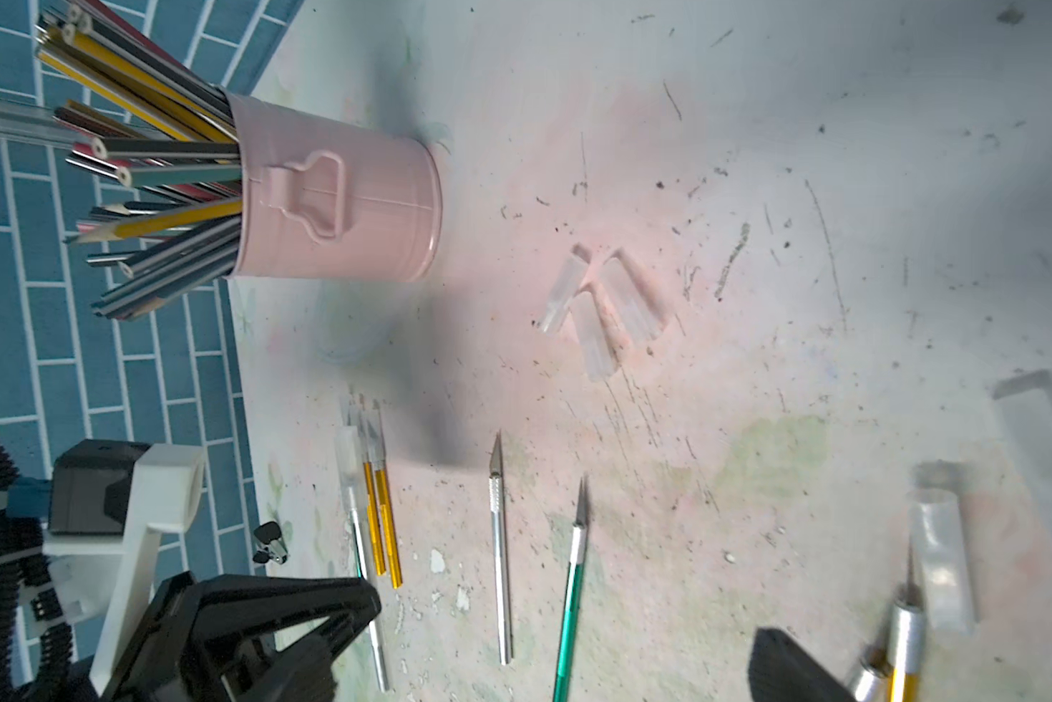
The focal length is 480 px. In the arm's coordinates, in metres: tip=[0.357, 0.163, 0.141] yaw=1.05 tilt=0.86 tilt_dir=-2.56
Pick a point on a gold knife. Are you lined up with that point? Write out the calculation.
Gold knife: at (904, 670)
Where the gripper would land if lowered straight down: (779, 493)
Gap right in the image: about 0.043 m
Gap up in the image: about -0.045 m
Image right, in the arm's axes = (cos(yaw), sin(yaw)) = (cos(1.05), sin(1.05)) = (0.498, 0.867)
Image up, in the arm's axes = (-sin(yaw), cos(yaw)) = (-0.867, 0.498)
Move = gap right * image right + gap up * image up = 0.043 * (0.498, 0.867) + (-0.045) * (-0.867, 0.498) = (0.060, 0.015) m
Target = tip + move = (0.357, 0.163) + (0.060, 0.015) = (0.417, 0.178) m
Distance to move = sqrt(0.060^2 + 0.015^2) = 0.062 m
Lined up (within 0.02 m)? 0.062 >= 0.02, so no
